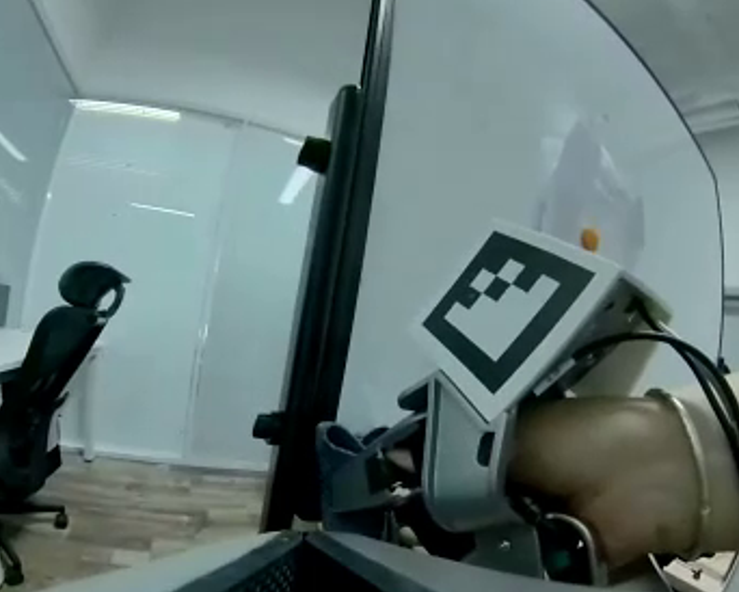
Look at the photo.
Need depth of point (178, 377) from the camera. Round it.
6ft.
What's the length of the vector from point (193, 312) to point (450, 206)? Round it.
6ft.
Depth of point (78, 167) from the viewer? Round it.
5ft.
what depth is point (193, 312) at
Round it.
6ft.
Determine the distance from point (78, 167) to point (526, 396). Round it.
8ft.
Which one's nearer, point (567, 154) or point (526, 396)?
Point (526, 396).
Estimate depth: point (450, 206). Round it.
1ft.
